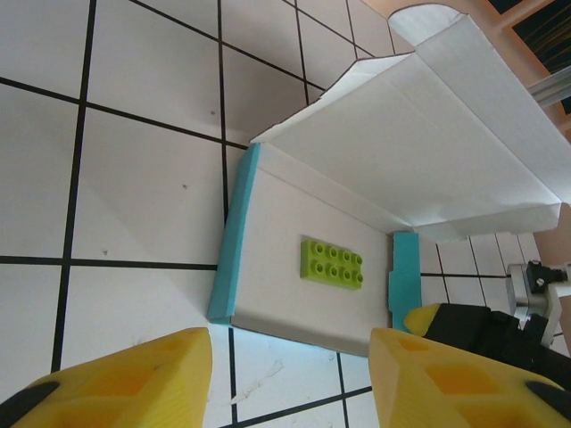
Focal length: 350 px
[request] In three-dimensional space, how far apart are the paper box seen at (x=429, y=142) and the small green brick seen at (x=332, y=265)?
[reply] 12.5 cm
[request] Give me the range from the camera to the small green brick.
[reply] 29.8 cm
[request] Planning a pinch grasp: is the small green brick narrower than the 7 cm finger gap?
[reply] Yes
